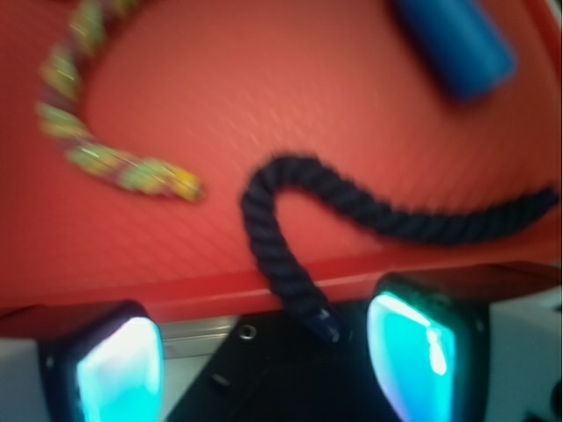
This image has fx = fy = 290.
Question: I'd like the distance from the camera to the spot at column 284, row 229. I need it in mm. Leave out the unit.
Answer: 144

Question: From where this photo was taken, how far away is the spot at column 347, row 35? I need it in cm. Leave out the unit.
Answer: 14.7

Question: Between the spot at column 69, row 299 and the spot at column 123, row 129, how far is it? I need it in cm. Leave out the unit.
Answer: 9.5

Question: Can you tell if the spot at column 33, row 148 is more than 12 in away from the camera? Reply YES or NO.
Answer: NO.

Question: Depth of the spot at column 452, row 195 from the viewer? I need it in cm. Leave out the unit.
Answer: 14.0

